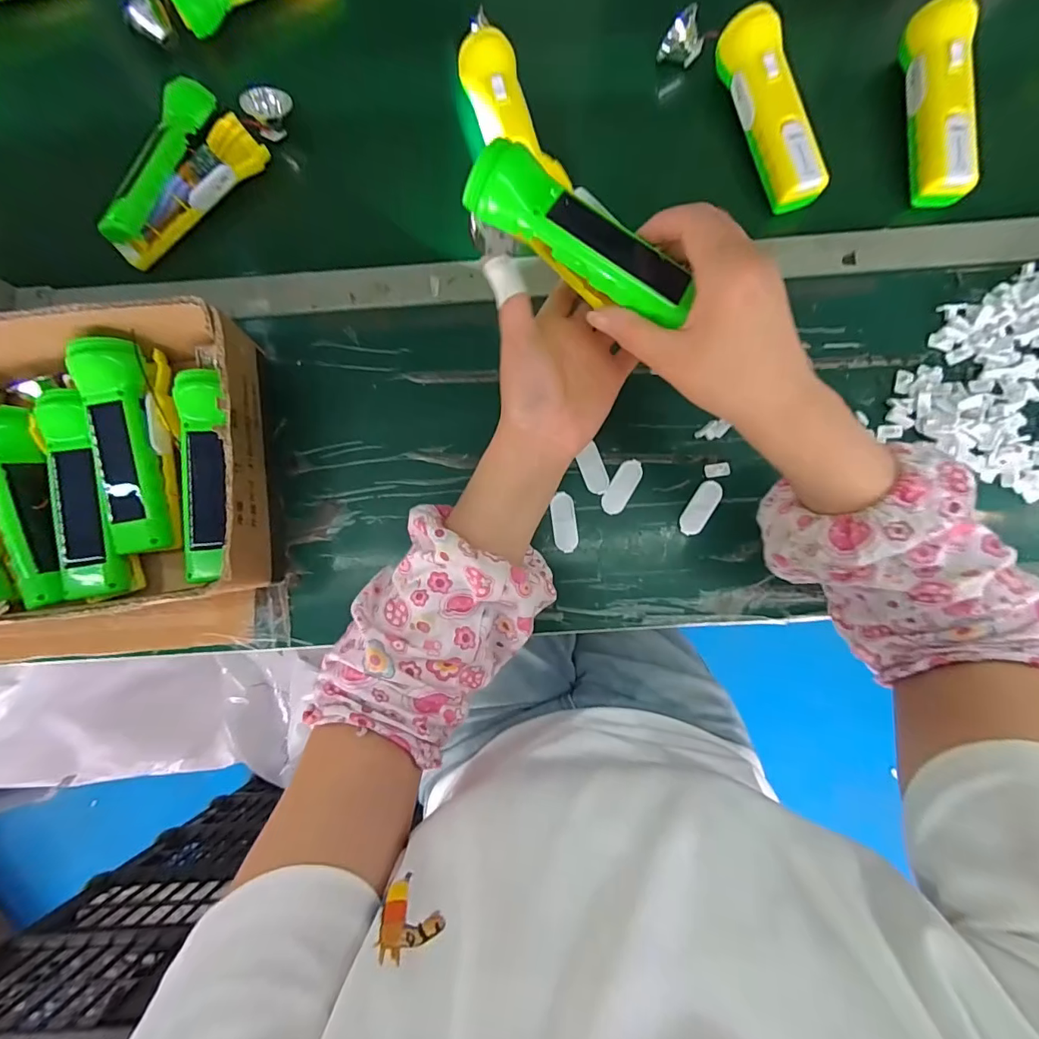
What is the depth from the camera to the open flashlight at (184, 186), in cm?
41.6
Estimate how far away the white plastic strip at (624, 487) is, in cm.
39.6
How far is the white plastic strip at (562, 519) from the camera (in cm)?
39.3
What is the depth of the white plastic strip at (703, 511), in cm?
39.4
